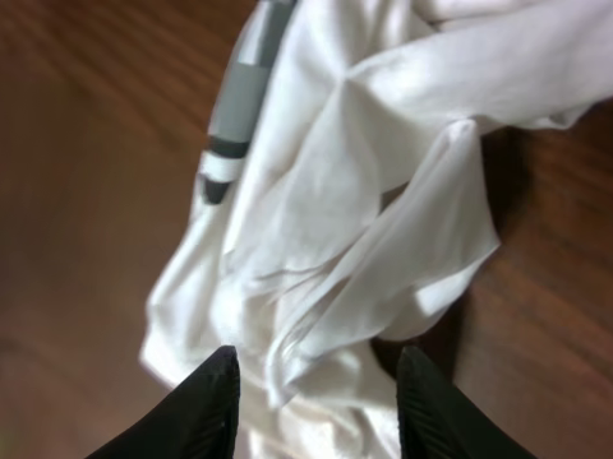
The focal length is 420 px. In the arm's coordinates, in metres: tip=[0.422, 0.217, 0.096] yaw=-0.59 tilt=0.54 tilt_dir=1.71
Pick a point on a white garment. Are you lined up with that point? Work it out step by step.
White garment: at (307, 272)
Spot straight below the gripper: (360, 339)
Gap right in the image ≈ -0.017 m
Gap up in the image ≈ 0.019 m
Image right, in the arm's axes = (cos(yaw), sin(yaw)) = (cos(-0.59), sin(-0.59)) = (0.831, -0.556)
Image up, in the arm's axes = (-sin(yaw), cos(yaw)) = (0.556, 0.831)
Move = gap right * image right + gap up * image up = -0.017 * (0.831, -0.556) + 0.019 * (0.556, 0.831) = (-0.004, 0.025) m
Target = tip + move = (0.422, 0.217) + (-0.004, 0.025) = (0.418, 0.242) m
Distance to move = sqrt((-0.004)^2 + 0.025^2) = 0.025 m
Lined up (within 0.02 m)? 0.025 >= 0.02, so no
